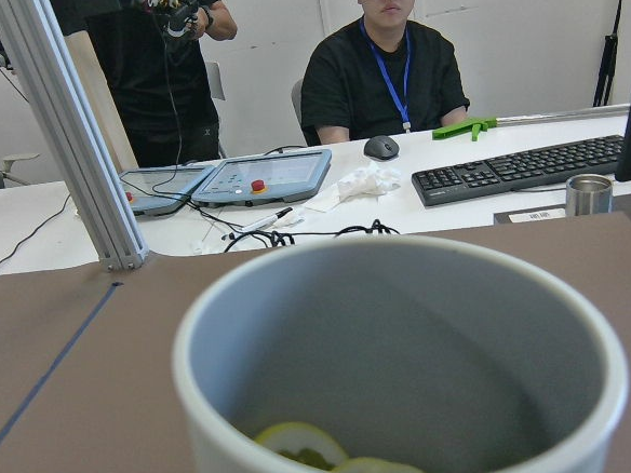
- What's the camera's distance to the spot at x=400, y=52 in centimetres? Round it.
= 145
- I'm trying to figure out if the spot at x=310, y=219 or the spot at x=384, y=258 is closer to the camera. Which?
= spot at x=384, y=258
- Let me know the depth of the spot at x=334, y=196. Report lengths in centimetres. Round it.
= 106
- distance from the spot at x=340, y=376 to the spot at x=128, y=144 in centimetres? Round it.
= 141
